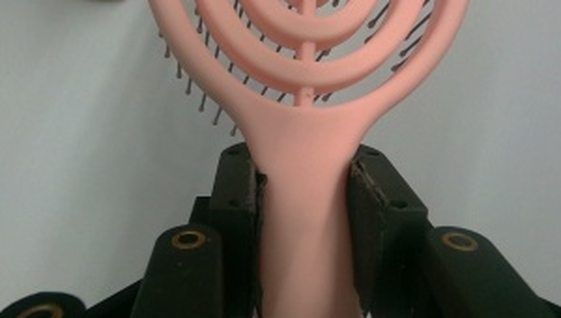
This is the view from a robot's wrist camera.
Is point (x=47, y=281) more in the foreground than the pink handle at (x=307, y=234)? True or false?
False.

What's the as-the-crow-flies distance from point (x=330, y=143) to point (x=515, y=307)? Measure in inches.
Approx. 1.9 in.

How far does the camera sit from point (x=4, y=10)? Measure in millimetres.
Approx. 217 mm.

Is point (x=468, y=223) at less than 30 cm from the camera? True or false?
True.

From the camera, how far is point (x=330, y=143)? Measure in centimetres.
Approx. 9.4 cm.

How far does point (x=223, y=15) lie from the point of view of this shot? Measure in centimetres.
Approx. 9.2 cm.

